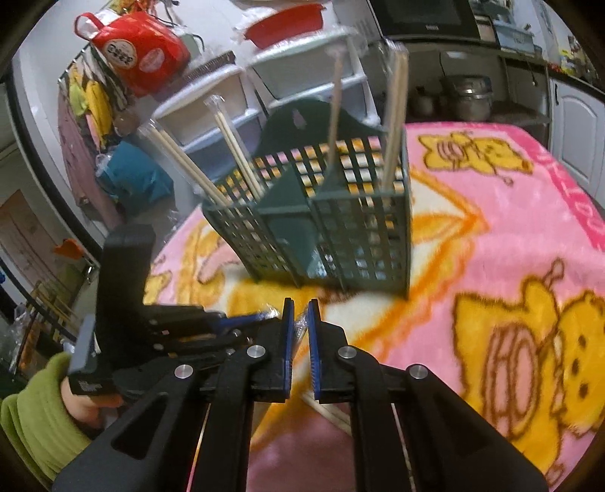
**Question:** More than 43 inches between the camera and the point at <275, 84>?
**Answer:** No.

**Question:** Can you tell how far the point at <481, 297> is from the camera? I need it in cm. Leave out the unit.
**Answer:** 15

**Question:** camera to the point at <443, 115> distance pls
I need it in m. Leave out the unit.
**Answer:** 0.76

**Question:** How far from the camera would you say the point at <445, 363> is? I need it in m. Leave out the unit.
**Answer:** 0.13

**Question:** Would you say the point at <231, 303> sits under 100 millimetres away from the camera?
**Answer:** No.

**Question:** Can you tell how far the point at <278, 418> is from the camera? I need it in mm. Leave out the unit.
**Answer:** 148

